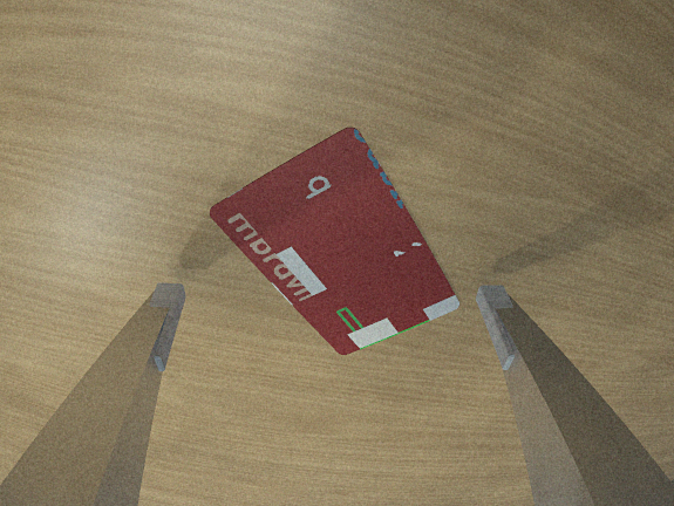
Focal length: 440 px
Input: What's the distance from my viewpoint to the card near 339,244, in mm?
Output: Approximately 144 millimetres
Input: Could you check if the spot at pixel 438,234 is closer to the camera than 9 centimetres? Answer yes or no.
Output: No
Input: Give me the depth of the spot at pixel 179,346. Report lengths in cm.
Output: Approximately 17.6 centimetres
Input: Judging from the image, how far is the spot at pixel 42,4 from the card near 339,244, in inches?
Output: Approximately 4.7 inches
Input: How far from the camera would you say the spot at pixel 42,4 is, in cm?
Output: Approximately 8.8 centimetres
